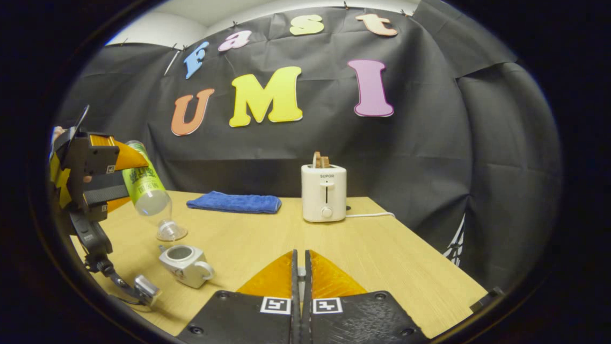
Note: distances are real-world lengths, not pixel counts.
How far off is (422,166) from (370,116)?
310 millimetres

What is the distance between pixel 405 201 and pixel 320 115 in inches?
20.75

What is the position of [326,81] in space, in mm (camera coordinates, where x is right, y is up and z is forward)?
(89, 434, 625)

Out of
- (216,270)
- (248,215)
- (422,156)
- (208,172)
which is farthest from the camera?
(208,172)

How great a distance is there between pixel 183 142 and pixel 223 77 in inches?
17.82

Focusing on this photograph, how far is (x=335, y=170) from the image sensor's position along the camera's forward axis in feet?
1.480

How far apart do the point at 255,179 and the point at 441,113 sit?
874 mm

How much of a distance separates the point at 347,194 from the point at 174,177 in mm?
939

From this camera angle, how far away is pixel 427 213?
559 mm

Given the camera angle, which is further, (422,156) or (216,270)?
(422,156)

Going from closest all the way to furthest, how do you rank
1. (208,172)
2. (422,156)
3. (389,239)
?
(389,239) → (422,156) → (208,172)

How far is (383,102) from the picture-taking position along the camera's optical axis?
0.562 m

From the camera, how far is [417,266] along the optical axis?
203 millimetres

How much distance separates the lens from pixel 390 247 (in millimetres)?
290

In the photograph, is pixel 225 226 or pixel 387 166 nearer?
pixel 225 226

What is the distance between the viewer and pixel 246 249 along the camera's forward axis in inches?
11.87

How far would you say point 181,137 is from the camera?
29.49 inches

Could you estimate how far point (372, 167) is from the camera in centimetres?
64.8

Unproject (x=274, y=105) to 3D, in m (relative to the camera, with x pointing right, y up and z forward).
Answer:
(-0.134, 0.331, 0.685)

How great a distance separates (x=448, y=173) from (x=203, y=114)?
3.912 feet

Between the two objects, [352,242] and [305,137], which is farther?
[305,137]

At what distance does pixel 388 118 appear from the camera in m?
0.582

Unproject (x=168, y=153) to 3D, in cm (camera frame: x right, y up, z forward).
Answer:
(-80.7, 13.1, 76.3)
